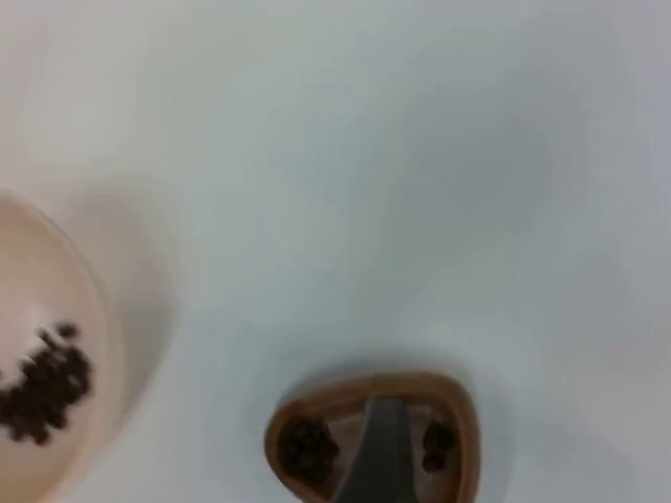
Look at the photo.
[request] What distance is the bowl at <42, 284> from the camera at?
[reply] 32.4 cm
[request] i need the depth for the cup at <298, 446>
[reply] 30.0 cm
[request] What is the distance between the camera and the surface at <246, 39>?
[reply] 34.6 cm
